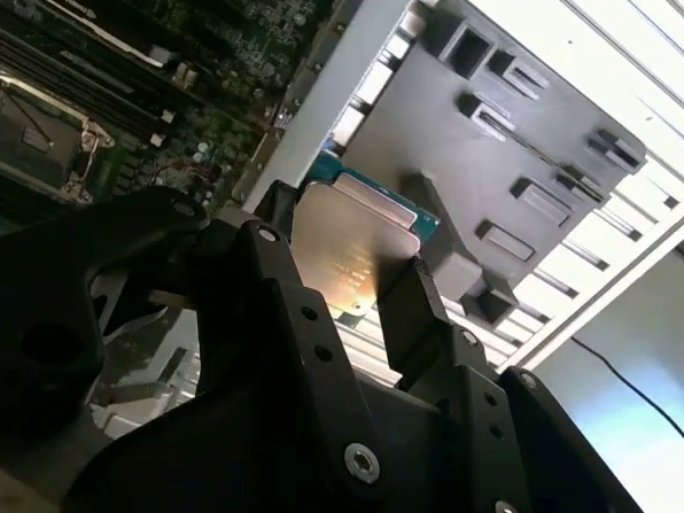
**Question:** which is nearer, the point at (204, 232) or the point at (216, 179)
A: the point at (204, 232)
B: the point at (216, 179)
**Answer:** A

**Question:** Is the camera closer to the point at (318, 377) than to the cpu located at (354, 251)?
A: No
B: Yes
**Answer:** B

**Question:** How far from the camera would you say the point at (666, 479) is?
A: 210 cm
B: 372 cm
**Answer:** A

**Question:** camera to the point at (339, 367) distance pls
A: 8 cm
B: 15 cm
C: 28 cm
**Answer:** A

